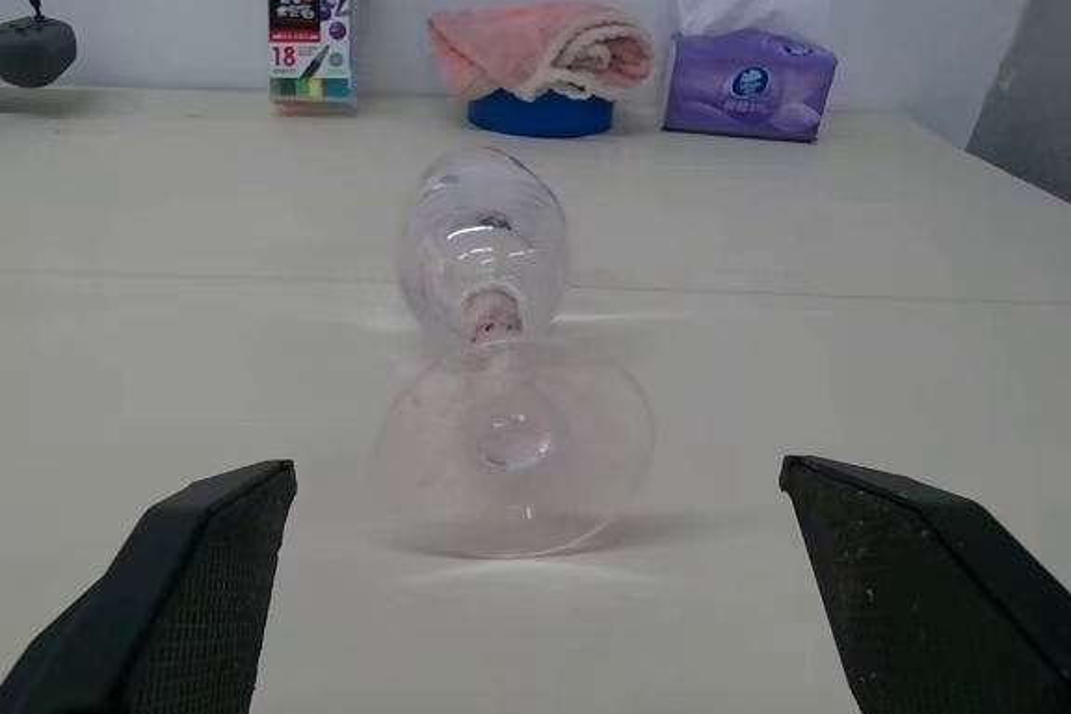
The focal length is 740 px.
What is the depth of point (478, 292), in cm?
24.1
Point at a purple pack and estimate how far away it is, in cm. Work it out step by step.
Pixel: (759, 84)
Opposite edges: (670, 76), (828, 89)
Size in pixels = sqrt((828 - 670)^2 + (89 - 76)^2) = 159 px
Physical size: about 11.9 cm
Depth = focal length * physical size / size in pixels = 740 * 11.9 / 159 = 55.4 cm
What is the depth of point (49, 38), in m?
0.547
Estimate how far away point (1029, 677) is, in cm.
6.0
